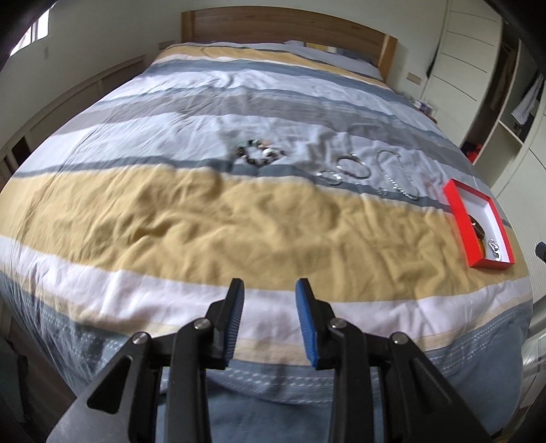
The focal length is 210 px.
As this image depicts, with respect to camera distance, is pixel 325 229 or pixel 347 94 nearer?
pixel 325 229

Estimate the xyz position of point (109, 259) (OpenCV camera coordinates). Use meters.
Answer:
(-0.192, 0.035, 0.195)

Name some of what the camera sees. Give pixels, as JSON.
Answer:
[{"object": "beaded bracelet", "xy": [261, 154]}]

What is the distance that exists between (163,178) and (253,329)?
0.743 feet

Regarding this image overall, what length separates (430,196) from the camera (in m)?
0.33

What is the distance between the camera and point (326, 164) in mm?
345

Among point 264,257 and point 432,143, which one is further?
point 432,143

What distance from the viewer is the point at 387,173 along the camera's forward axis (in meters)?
0.36

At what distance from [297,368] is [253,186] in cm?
22.8

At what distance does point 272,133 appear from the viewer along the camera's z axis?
1.229 feet

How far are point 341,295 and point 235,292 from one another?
142 mm

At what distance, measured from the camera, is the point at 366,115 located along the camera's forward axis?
53.1 cm

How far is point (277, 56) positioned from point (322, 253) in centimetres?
139.4

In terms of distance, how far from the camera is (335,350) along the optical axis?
67mm

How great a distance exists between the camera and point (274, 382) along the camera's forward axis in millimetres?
140

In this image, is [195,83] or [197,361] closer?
[197,361]

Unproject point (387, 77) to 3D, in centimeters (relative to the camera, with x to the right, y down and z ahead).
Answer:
(110.0, -143.4, 135.9)

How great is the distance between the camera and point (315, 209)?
27.0 centimetres
